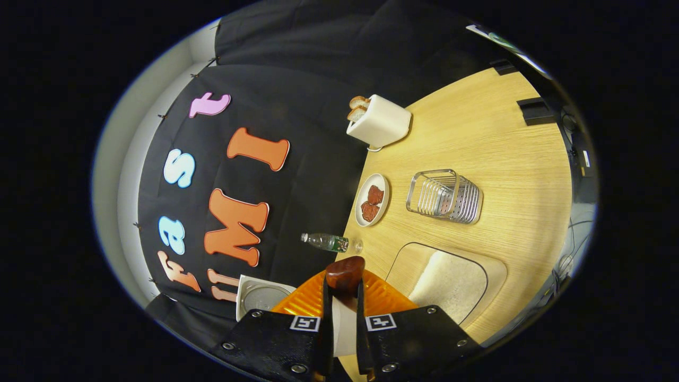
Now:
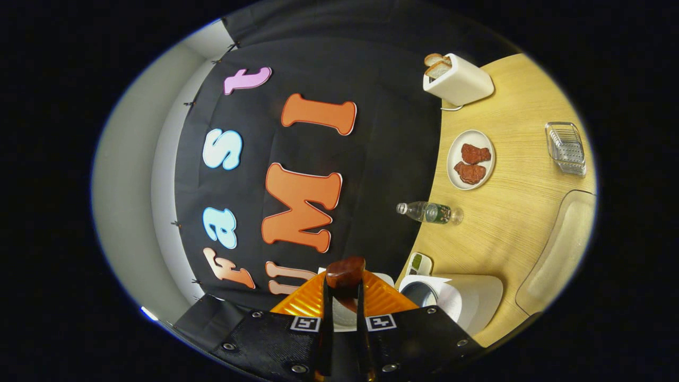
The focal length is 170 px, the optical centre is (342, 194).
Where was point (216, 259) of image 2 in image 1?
[168, 262]
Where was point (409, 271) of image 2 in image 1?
hidden
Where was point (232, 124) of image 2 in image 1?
[189, 147]
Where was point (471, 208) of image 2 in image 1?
[367, 242]
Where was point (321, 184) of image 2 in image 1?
[252, 210]
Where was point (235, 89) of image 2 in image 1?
[198, 113]
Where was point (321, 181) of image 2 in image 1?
[252, 208]
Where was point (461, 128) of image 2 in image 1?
[373, 170]
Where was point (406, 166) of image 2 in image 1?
[325, 200]
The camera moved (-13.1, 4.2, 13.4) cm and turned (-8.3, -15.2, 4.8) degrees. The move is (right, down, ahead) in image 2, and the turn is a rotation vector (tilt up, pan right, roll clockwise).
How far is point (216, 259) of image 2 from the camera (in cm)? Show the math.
Same point in image 1: (168, 262)
Lens distortion: too large to triangulate
Depth: about 68.9 cm
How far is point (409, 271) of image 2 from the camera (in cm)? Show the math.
Same point in image 1: hidden, so can't triangulate
Depth: about 66.0 cm
